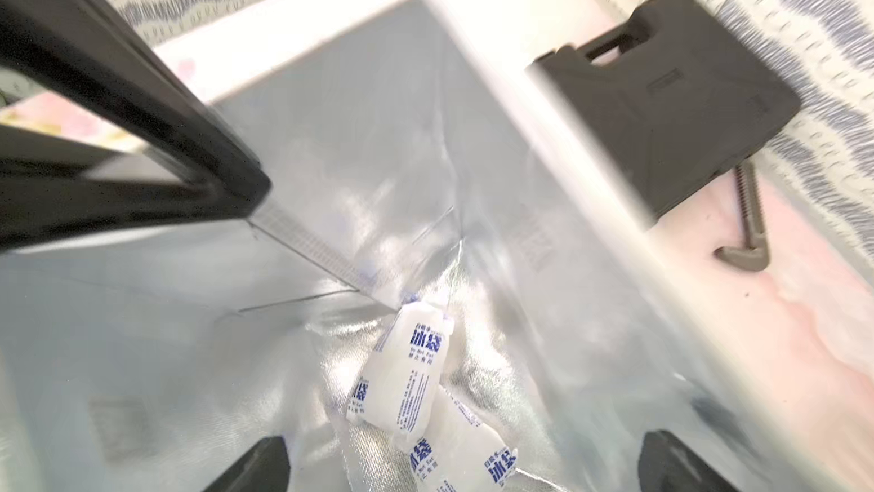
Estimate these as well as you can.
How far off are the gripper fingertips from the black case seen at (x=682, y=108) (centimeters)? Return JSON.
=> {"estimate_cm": 38.5}
